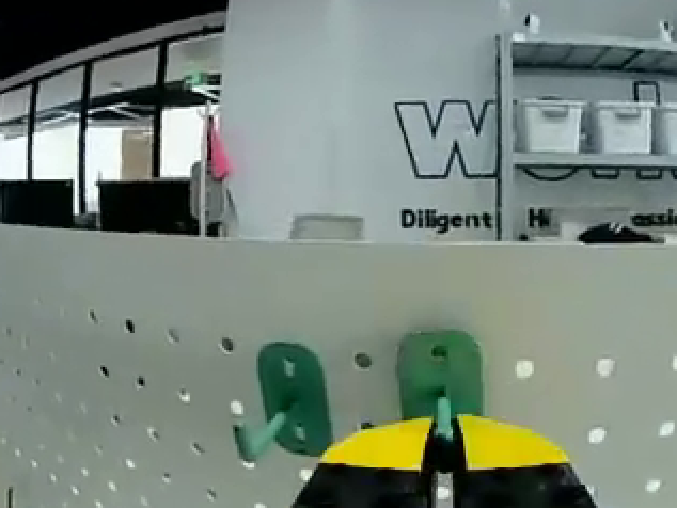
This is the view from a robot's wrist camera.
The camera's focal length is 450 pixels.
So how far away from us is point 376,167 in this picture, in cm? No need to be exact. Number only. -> 253
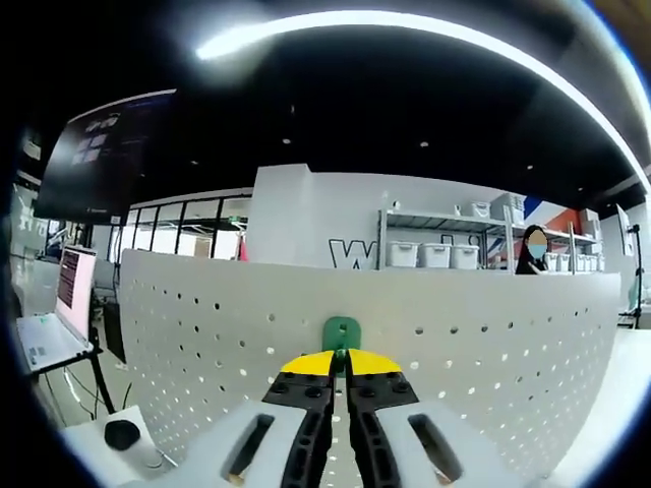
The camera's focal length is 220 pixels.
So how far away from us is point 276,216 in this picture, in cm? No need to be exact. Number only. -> 268
